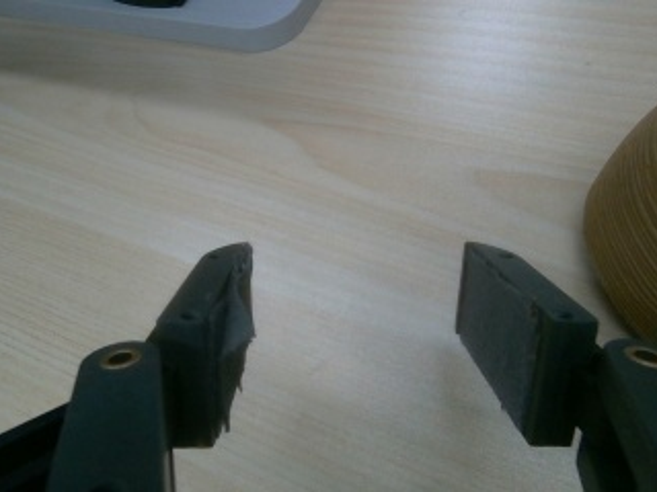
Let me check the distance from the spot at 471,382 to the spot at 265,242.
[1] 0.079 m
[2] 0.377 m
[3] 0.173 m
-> 1
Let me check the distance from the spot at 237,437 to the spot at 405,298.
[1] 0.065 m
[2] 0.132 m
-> 1
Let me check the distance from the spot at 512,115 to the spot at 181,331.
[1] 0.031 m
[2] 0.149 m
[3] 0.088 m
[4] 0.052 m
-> 2
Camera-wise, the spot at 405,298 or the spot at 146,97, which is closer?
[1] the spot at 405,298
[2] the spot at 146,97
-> 1
